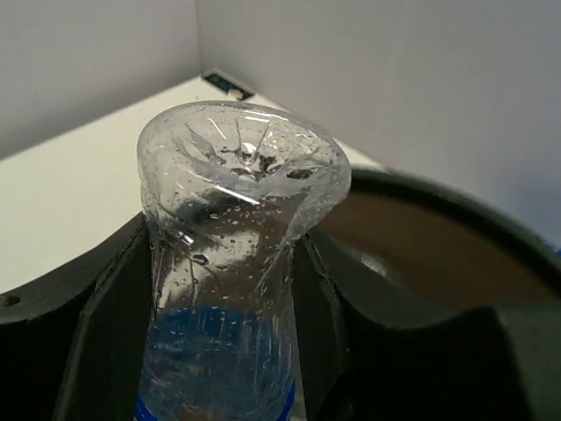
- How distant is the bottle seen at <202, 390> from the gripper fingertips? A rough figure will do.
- About 2 inches
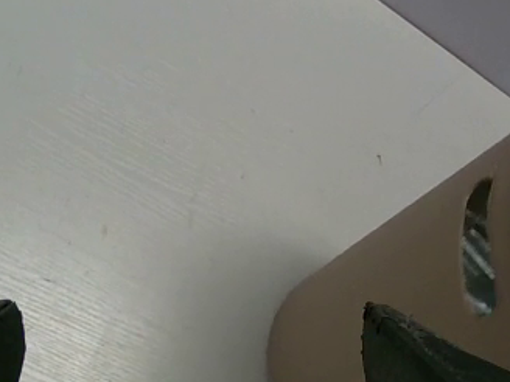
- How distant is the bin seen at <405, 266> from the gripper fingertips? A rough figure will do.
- About 7 inches
